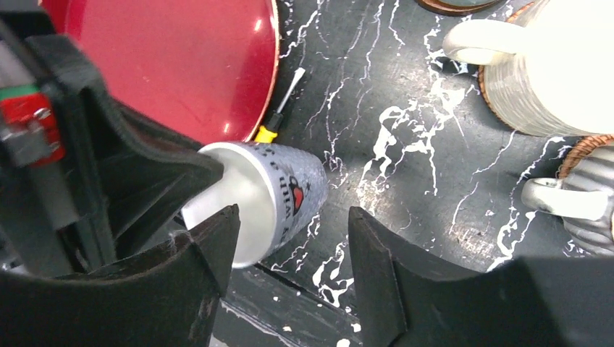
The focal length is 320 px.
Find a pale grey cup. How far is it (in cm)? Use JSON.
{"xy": [274, 182], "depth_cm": 15.4}
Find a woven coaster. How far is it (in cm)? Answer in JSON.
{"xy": [578, 150], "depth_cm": 24.7}
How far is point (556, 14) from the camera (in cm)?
16.8
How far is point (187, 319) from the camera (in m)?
0.083
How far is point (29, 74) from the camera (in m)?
0.073
